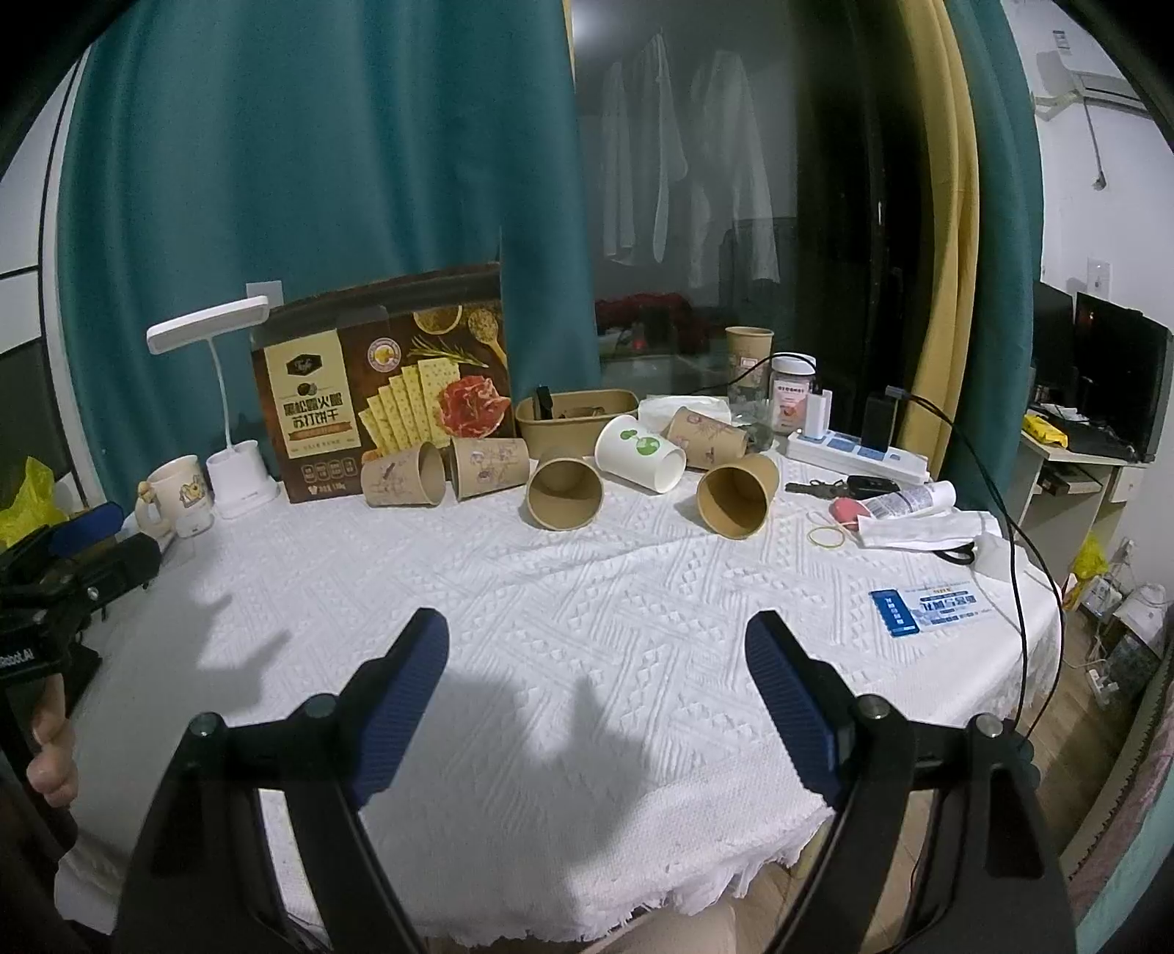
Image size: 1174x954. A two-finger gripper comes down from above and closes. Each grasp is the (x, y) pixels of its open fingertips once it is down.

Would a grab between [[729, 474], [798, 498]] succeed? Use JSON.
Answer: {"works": true}

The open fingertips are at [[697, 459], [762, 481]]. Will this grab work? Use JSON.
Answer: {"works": false, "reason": "finger_hits_object"}

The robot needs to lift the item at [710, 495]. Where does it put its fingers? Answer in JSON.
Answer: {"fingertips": [[694, 481], [781, 507]]}

